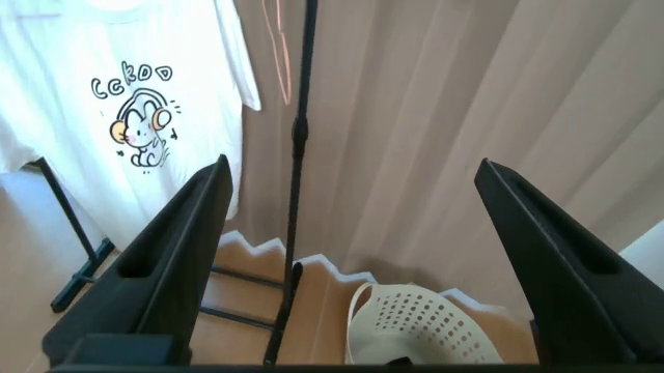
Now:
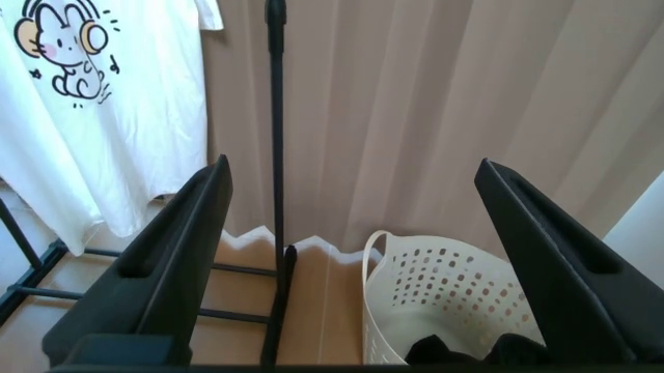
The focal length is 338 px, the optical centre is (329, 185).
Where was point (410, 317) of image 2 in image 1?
[388, 339]
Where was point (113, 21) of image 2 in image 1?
[177, 106]
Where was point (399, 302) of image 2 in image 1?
[381, 327]
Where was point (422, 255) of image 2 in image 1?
[403, 297]
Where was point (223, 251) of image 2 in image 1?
[241, 258]
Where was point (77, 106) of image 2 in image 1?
[146, 172]
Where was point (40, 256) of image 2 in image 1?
[96, 250]
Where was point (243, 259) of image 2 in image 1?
[257, 267]
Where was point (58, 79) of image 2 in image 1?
[135, 156]
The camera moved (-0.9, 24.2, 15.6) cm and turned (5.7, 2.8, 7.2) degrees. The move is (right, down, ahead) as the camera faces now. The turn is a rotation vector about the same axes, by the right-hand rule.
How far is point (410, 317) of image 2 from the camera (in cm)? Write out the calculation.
Same point in image 1: (388, 339)
Lens distortion: small
Without the rotation = (388, 339) rotated by (-5.7, -2.8, -7.2) degrees = (395, 372)
Parallax in y = 372 - 317 = 55 px
Pixels from centre = 372 - 185 = 187 px
Depth = (focal length * move down - pixels from centre * move ahead) / parallax = (338 * 24.2 - 187 * 15.6) / 55 = (8179.6 - 2917.2) / 55 = 5262.4 / 55 = 95.7 cm
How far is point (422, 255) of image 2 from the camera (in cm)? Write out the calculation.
Same point in image 1: (403, 297)
Lens distortion: small
Without the rotation = (403, 297) rotated by (-5.7, -2.8, -7.2) degrees = (404, 325)
Parallax in y = 325 - 255 = 70 px
Pixels from centre = 325 - 185 = 140 px
Depth = (focal length * move down - pixels from centre * move ahead) / parallax = (338 * 24.2 - 140 * 15.6) / 70 = (8179.6 - 2184) / 70 = 5995.6 / 70 = 85.7 cm
